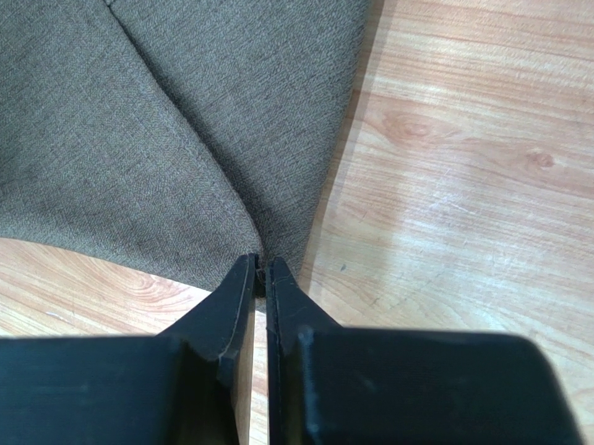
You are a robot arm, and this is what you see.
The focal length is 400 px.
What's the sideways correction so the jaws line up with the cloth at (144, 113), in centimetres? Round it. Close to 5 centimetres left.
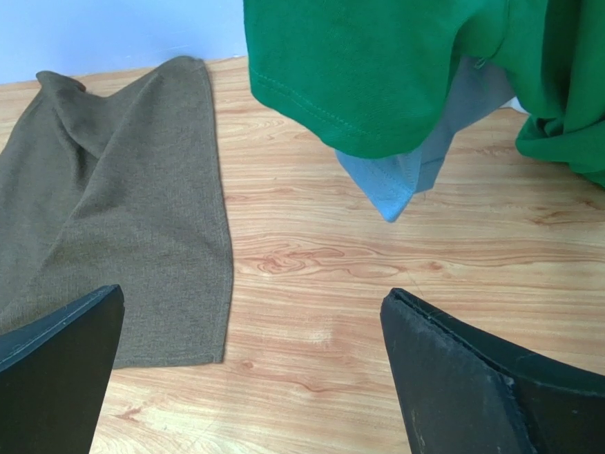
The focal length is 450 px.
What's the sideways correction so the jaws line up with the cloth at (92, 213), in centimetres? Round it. Close to 19 centimetres left.
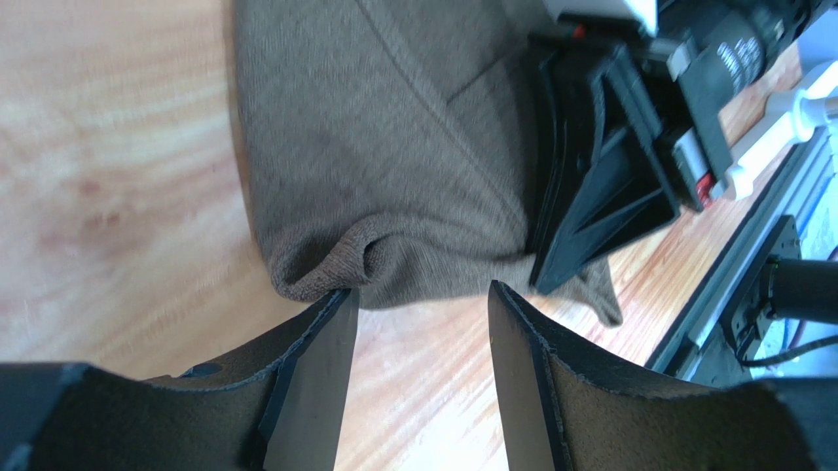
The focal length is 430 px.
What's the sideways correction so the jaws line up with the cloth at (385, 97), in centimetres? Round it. Close to 2 centimetres left.
